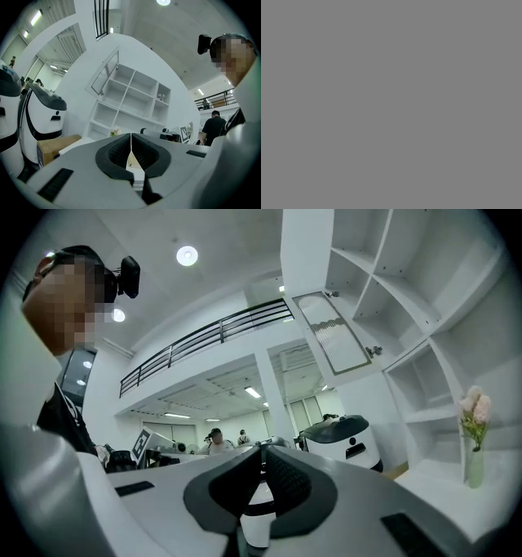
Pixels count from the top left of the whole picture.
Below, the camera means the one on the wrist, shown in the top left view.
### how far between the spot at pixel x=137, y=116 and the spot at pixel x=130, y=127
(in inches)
11.4 in

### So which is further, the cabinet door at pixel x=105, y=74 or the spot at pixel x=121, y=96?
The spot at pixel x=121, y=96

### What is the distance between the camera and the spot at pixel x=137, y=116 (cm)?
80.1 cm

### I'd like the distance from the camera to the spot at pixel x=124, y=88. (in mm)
911 mm

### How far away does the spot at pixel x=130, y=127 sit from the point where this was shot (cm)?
97.1 cm

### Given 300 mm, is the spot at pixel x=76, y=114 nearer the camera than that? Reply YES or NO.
NO

